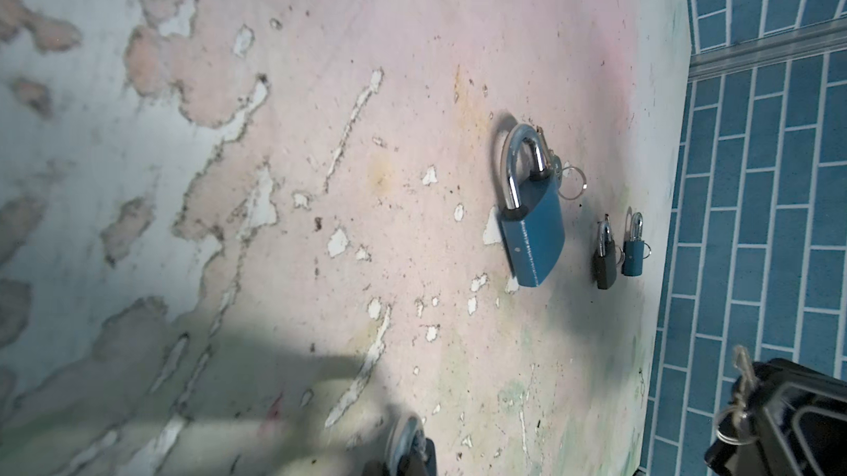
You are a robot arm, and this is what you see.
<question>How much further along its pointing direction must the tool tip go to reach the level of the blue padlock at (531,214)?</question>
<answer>Roughly 9.7 cm.</answer>
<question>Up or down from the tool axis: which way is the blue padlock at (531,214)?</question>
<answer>Up.</answer>
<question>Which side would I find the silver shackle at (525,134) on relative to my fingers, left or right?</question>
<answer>Right.</answer>
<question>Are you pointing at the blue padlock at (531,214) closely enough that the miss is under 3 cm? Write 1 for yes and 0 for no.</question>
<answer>0</answer>
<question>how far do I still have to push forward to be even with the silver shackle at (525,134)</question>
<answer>Roughly 10.9 cm.</answer>
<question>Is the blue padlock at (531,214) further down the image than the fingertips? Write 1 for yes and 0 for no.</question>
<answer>0.</answer>
